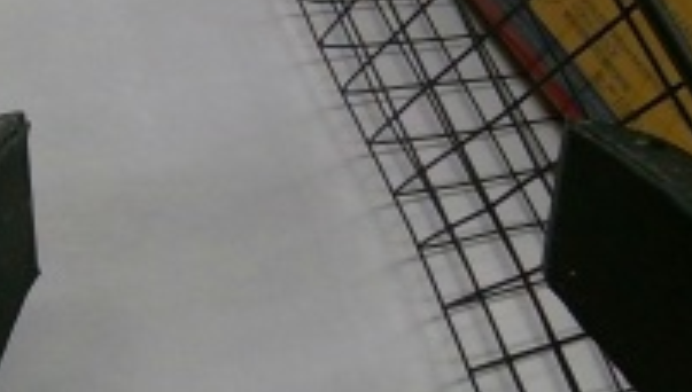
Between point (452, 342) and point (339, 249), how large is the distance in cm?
2.9

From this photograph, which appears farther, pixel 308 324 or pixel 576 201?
pixel 308 324

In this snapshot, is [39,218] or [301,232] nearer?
[39,218]

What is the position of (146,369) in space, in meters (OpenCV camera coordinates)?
(-0.035, 0.030, 0.127)

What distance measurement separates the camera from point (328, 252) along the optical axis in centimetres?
15.2

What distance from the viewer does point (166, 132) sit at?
0.486 feet

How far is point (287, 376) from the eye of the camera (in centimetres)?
13.8

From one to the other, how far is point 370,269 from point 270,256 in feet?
0.069

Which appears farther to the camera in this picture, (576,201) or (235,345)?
(235,345)

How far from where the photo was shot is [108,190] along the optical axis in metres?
0.138

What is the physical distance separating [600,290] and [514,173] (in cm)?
10.0

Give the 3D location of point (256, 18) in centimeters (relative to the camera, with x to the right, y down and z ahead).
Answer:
(-2.1, -4.1, 17.0)

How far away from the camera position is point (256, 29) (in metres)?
0.169

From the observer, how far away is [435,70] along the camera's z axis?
0.617 feet

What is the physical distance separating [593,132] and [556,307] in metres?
0.088

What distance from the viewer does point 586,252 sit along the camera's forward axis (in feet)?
0.285

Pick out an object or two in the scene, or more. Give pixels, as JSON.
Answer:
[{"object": "black wire basket", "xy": [414, 63]}]

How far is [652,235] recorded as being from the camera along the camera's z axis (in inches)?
3.02
